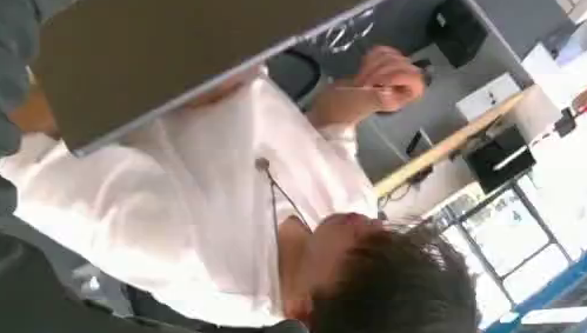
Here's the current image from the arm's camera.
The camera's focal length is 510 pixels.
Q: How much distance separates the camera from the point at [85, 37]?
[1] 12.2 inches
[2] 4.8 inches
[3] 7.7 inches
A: 1
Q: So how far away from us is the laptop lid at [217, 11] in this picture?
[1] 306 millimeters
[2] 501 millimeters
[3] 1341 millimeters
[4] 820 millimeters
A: 1
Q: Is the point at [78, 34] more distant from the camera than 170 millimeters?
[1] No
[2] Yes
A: 2
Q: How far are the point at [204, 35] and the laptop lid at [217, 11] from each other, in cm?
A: 1.9 centimeters
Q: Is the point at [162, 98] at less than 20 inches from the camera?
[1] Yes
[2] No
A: 1
